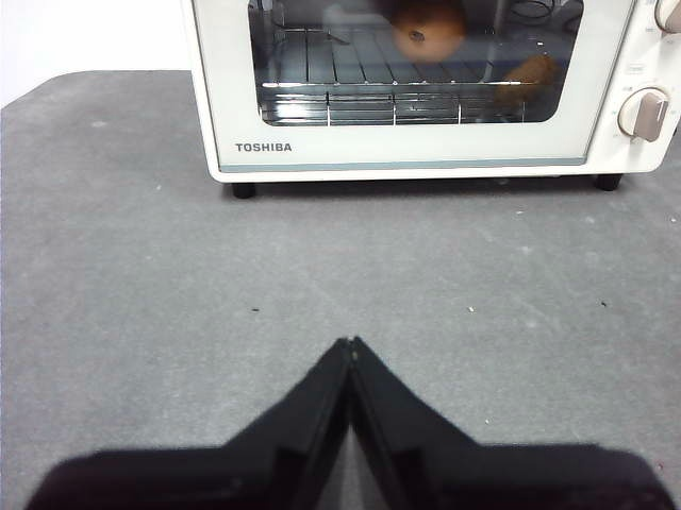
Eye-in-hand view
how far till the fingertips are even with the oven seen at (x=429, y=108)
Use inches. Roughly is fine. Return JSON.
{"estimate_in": 11}
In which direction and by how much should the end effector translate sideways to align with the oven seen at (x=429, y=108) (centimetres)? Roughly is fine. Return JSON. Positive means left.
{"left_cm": -6}
